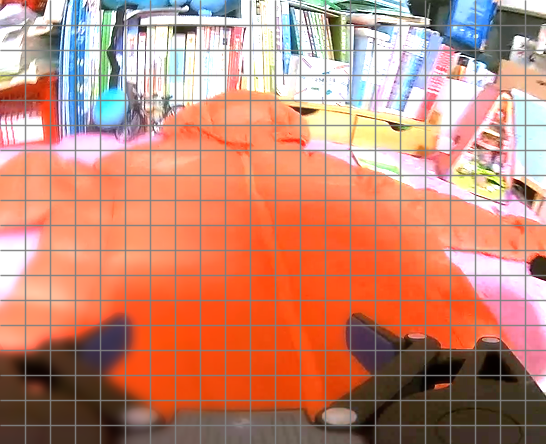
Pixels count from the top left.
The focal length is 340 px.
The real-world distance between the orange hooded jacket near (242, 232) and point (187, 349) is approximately 14.2cm.
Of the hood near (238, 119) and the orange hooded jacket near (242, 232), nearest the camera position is the orange hooded jacket.
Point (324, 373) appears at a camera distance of 20.6cm.
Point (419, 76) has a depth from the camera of 71.3cm.
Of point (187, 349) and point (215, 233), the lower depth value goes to point (187, 349).
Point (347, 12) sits 64.0cm from the camera.
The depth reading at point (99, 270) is 25.3cm.
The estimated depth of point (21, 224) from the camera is 28.2cm.
